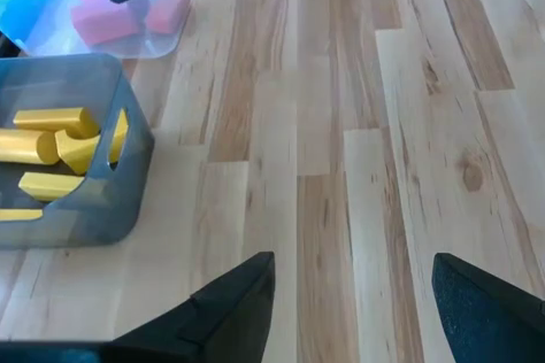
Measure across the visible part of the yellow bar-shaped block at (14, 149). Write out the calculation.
Actual size: about 2.8 cm
Endpoints: (14, 162), (16, 130)
Apparent size = sqrt((16 - 14)^2 + (162 - 130)^2) = 32 px
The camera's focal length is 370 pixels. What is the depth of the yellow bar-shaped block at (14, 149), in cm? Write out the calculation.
Distance from the camera = focal length * actual size / apparent size = 370 * 2.8 / 32 = 32.4 cm
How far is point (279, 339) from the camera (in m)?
0.267
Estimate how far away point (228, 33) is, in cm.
43.1
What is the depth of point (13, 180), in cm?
33.4
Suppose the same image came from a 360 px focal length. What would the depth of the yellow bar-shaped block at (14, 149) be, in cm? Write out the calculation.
Distance from the camera = focal length * actual size / apparent size = 360 * 2.8 / 32 = 31.5 cm
